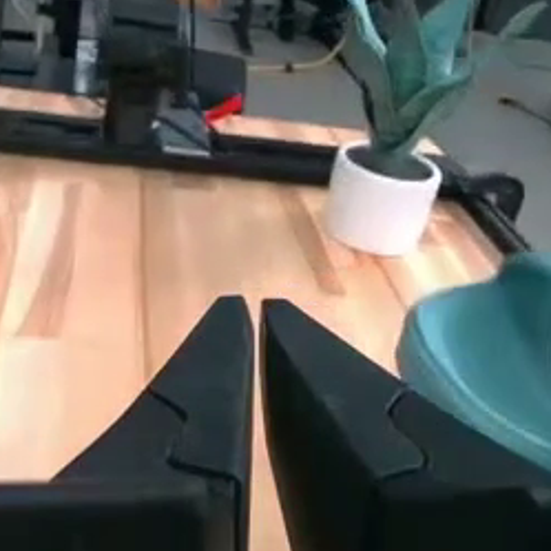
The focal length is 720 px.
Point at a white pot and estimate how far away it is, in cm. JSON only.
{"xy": [379, 206], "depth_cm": 63.8}
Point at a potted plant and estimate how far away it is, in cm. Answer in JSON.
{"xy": [414, 76], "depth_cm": 60.6}
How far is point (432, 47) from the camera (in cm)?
60.8
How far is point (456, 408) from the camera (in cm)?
20.9
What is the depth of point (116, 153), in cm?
73.1
